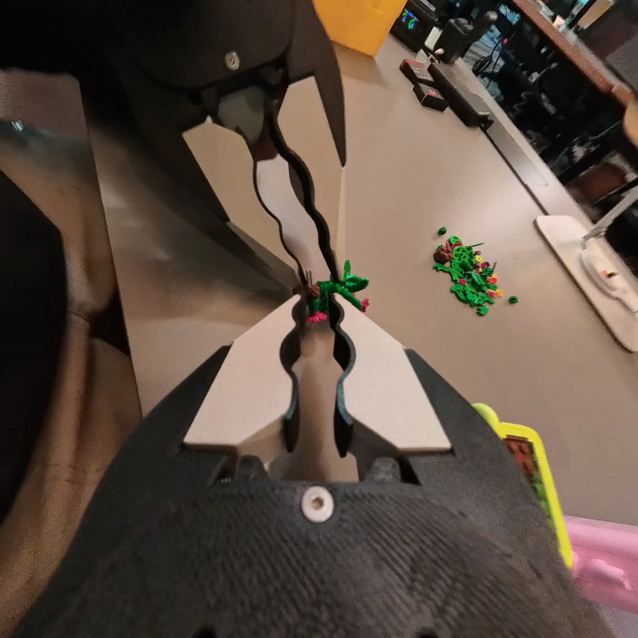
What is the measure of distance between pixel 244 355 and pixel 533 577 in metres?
0.081

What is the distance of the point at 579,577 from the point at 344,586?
206 millimetres

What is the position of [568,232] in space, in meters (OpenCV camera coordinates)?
(0.406, -0.142, 0.437)

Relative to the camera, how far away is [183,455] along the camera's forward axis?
6.2 centimetres

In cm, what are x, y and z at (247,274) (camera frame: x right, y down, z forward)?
(-4.8, -3.0, 17.8)

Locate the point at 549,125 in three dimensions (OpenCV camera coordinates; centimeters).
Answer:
(135.6, -113.6, 157.3)

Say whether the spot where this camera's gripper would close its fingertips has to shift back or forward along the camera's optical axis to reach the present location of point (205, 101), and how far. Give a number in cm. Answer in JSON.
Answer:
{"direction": "back", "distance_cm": 3.5}

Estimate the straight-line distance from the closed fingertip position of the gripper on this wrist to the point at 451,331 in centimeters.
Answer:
14.4

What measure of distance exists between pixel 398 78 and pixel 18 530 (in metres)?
0.632

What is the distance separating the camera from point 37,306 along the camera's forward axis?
0.454 ft

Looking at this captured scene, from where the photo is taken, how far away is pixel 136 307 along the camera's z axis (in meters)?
0.143

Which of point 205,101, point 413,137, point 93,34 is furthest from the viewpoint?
point 413,137

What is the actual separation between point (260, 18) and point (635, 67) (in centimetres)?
48.5

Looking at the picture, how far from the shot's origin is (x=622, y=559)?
0.141 m

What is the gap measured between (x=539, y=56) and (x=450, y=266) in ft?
6.393

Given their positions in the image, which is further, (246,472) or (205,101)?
(205,101)

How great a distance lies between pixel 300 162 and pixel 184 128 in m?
0.053

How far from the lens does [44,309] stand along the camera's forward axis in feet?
0.463

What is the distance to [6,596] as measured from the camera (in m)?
0.110

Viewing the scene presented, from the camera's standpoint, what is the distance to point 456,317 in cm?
24.4

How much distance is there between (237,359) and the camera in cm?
8.9

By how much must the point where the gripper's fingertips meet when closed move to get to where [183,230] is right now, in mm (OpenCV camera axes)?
(-87, -42, 20)

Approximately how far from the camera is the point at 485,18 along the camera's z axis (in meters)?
0.512

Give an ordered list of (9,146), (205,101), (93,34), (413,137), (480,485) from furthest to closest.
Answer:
(413,137)
(9,146)
(93,34)
(205,101)
(480,485)

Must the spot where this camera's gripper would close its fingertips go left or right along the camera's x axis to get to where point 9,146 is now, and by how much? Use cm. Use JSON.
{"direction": "left", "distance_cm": 22.6}

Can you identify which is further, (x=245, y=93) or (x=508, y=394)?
(x=508, y=394)
